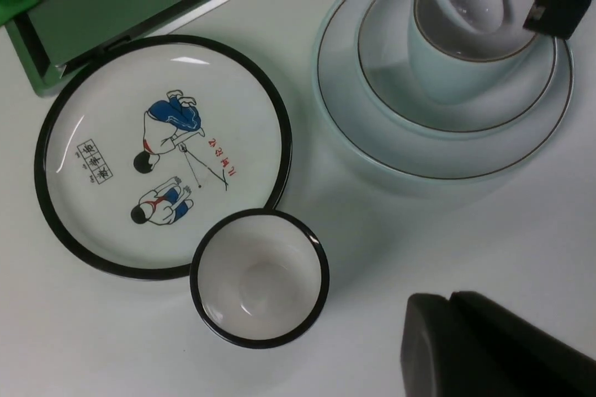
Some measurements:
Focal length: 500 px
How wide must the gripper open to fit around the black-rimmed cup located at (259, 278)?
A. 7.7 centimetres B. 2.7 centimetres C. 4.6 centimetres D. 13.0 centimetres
A.
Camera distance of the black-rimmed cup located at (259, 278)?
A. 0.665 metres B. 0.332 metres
B.
